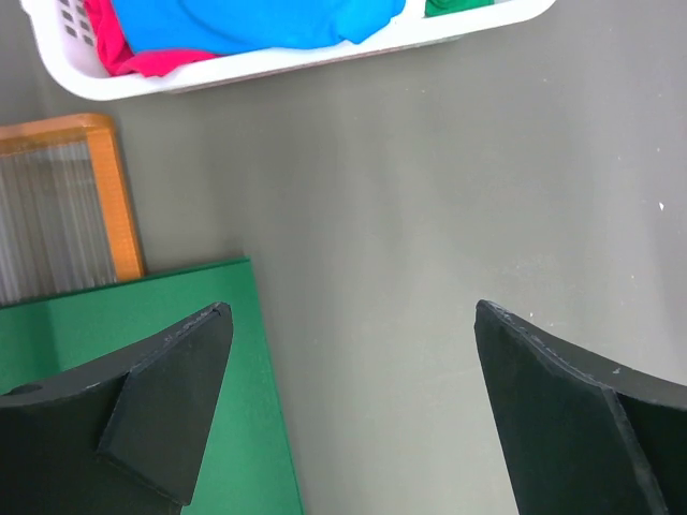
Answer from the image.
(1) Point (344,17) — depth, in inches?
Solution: About 9.7 in.
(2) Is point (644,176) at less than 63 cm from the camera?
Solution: Yep.
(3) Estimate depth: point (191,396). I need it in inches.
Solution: About 4.5 in.
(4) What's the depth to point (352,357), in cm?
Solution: About 37.9 cm.
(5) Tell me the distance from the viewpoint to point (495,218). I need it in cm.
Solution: About 37.9 cm.
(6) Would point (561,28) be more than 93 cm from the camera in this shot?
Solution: Nope.
